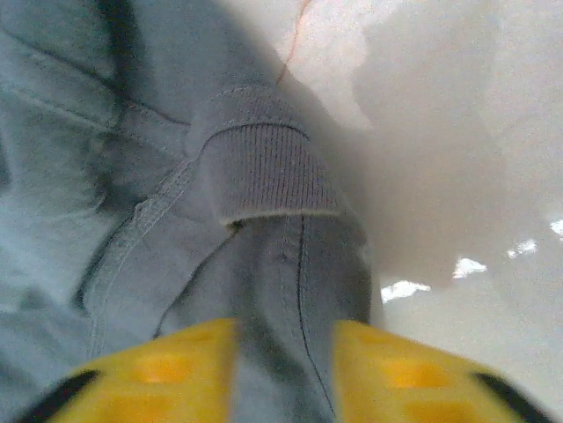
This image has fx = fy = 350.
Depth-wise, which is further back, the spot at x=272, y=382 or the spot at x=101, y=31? spot at x=272, y=382
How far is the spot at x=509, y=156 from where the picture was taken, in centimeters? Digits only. 8.2
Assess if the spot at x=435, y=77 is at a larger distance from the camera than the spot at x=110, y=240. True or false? False.
